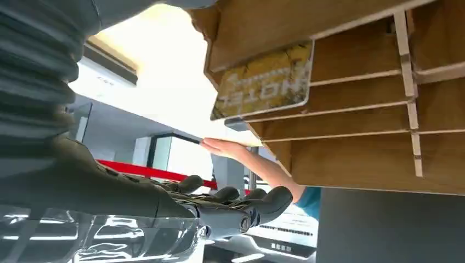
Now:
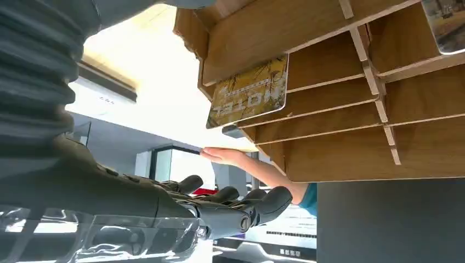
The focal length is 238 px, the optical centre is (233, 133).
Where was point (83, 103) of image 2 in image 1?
[81, 83]
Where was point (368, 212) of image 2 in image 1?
[375, 222]
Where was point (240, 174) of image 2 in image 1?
[239, 167]
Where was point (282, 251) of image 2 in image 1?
[273, 245]
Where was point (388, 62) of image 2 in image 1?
[433, 58]
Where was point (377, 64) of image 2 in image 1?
[418, 60]
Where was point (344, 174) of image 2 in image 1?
[356, 181]
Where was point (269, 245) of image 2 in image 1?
[261, 239]
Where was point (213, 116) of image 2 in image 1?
[219, 106]
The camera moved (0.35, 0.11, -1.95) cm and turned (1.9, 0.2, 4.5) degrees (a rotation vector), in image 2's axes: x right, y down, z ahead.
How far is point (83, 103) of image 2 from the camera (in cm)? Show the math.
In image 1: (81, 83)
Lens distortion: small
Without the rotation = (81, 83) rotated by (-1.9, -0.2, -4.5) degrees = (78, 103)
Disparity in x = 78 - 83 = -5 px, too small to triangulate
Depth ~ 33.9 cm
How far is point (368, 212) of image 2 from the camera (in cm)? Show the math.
In image 1: (375, 222)
Lens distortion: small
Without the rotation = (375, 222) rotated by (-1.9, -0.2, -4.5) degrees = (383, 219)
Disparity in x = 383 - 368 = 15 px
Pixels from centre = 383 - 233 = 150 px
Depth = (focal length * move right - pixels from centre * move ahead) / disparity = (238 * 0.35 - 150 * (-1.95)) / 15 = (83.3 - (-292.5)) / 15 = 375.8 / 15 = 25.1 cm
